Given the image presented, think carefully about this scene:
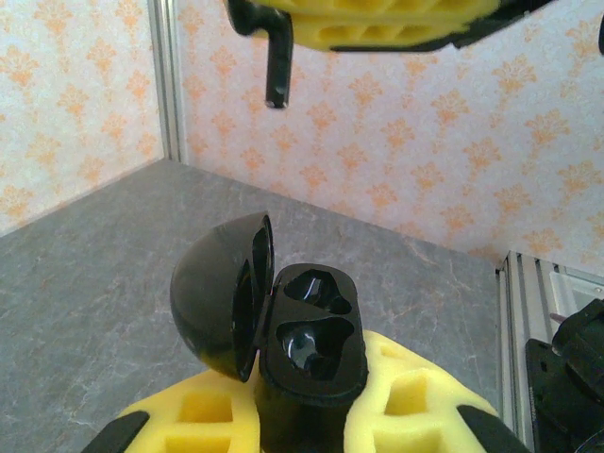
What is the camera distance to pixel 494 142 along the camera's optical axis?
0.59 m

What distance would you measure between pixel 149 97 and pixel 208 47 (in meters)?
0.16

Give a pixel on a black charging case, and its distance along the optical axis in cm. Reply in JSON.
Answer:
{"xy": [307, 340], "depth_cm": 7.8}

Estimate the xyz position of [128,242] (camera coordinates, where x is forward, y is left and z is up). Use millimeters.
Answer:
(573, 261, -23)

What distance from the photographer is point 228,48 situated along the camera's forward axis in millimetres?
691

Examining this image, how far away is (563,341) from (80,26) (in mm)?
768

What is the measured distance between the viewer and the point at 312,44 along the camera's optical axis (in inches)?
4.13

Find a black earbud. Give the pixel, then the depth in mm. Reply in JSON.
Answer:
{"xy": [276, 66], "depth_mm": 91}

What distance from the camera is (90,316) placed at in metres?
0.45

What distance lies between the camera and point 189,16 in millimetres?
691

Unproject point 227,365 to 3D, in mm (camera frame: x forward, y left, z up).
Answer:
(59, 11, -22)

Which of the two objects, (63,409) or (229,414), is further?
(63,409)

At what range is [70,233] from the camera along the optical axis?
57.6cm

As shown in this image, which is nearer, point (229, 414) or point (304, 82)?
point (229, 414)

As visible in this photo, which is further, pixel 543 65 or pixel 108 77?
pixel 108 77

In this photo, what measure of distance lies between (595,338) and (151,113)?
80.2 cm

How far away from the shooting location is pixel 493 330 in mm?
497

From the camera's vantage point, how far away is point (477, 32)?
109mm

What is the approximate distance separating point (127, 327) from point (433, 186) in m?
0.53
